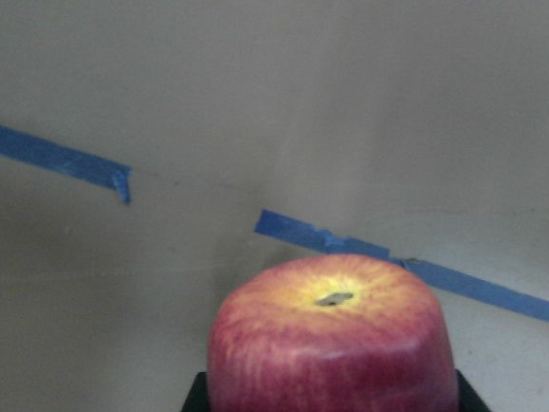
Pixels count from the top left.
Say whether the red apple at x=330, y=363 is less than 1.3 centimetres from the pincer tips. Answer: nope
